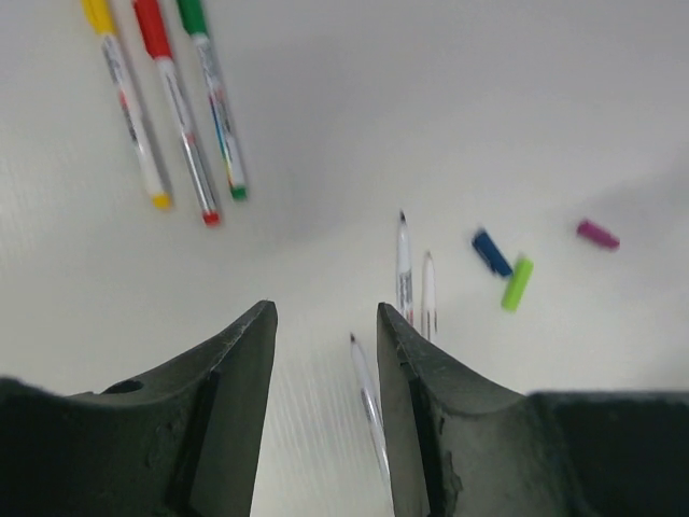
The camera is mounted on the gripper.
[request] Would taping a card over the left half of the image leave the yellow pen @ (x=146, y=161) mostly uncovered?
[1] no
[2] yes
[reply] 1
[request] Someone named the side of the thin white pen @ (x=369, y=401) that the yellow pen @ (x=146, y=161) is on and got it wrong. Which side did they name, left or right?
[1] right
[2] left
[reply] 1
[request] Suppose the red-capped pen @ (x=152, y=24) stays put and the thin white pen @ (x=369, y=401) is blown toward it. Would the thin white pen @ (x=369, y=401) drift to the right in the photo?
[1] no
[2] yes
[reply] 1
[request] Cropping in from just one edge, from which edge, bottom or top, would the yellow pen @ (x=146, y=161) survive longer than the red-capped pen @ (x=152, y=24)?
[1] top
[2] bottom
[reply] 1
